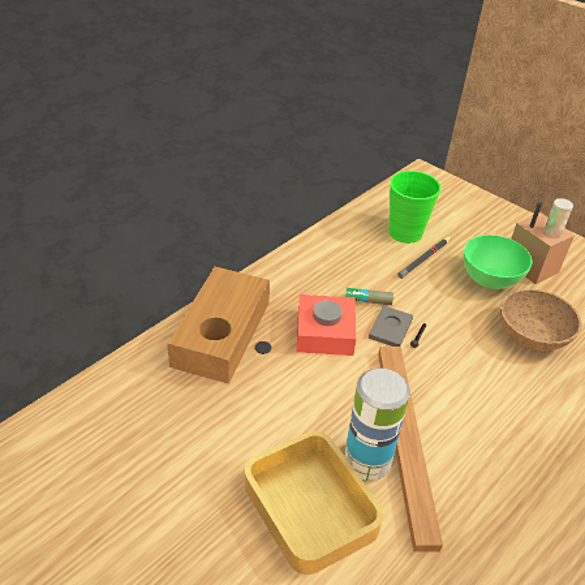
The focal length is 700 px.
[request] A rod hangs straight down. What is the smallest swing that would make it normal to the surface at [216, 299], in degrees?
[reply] 0
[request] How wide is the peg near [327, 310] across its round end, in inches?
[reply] 1.5
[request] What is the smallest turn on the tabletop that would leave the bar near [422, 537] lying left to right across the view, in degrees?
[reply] 87
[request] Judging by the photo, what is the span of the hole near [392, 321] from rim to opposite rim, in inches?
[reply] 0.8
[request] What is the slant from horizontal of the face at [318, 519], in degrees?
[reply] 0
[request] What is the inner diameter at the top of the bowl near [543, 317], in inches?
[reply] 3.8
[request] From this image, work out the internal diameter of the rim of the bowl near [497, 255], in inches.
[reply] 3.6
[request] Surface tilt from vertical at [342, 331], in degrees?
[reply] 88
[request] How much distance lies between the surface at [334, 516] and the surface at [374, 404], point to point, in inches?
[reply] 5.5
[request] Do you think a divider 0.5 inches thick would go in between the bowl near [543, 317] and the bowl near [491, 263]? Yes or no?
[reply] Yes.
